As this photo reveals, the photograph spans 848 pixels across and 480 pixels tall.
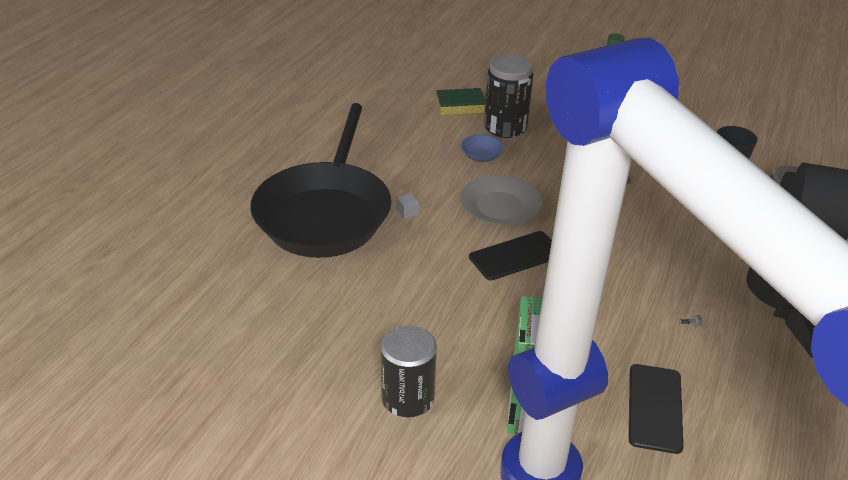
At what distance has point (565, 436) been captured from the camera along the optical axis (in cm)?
102.8

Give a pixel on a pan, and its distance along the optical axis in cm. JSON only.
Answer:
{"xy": [322, 203], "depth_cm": 155.2}

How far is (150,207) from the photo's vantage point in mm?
1539

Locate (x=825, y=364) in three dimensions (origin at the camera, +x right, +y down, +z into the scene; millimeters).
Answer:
(286, 89, 620)

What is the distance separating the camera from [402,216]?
1.532 meters

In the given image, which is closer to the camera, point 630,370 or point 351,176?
point 630,370

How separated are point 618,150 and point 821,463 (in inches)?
25.01

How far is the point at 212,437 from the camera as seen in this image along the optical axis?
1.154 metres

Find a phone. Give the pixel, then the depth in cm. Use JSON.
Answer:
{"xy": [512, 255], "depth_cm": 144.6}

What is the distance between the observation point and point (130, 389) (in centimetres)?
121.5

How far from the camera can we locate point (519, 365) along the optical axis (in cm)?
98.1

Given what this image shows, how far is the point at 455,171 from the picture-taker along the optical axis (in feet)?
5.401

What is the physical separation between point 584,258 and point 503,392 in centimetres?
43.1

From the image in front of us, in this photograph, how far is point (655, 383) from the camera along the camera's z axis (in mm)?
1234

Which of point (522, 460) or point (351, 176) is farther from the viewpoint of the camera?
point (351, 176)

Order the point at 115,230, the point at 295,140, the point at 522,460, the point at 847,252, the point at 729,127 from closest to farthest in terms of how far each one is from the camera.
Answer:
the point at 847,252, the point at 522,460, the point at 115,230, the point at 729,127, the point at 295,140

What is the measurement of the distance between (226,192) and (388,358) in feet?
1.968

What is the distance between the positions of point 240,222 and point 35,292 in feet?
1.130

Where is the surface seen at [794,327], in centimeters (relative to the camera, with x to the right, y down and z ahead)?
(48.8, 11.5, 114.6)
